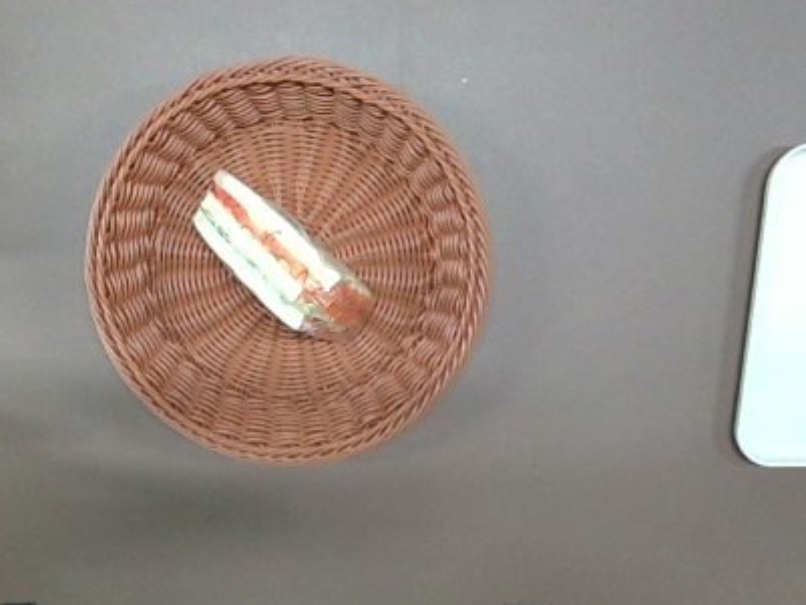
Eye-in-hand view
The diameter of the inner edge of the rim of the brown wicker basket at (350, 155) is 27 centimeters.
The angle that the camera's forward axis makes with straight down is 9 degrees.
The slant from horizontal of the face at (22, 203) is 0 degrees.
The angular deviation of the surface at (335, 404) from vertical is 52 degrees.
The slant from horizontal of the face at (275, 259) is 45 degrees.
